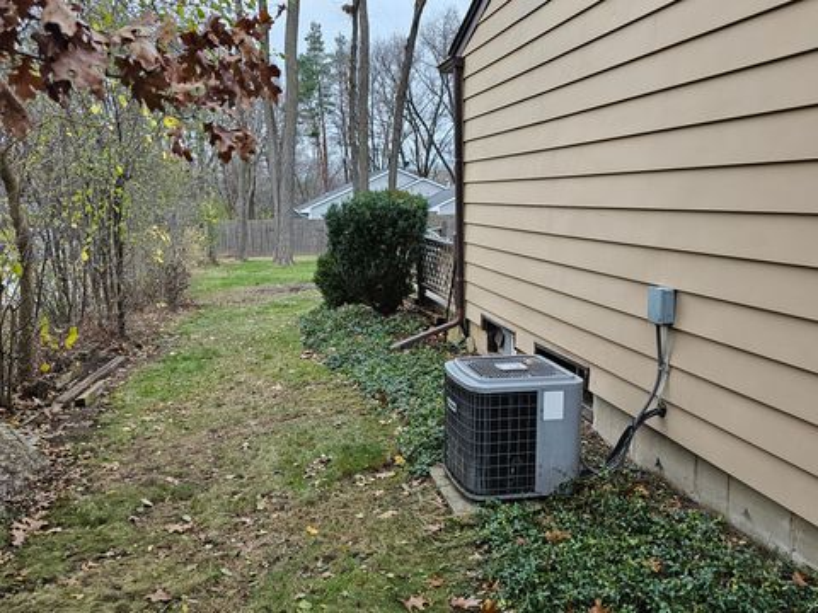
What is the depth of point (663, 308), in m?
3.410
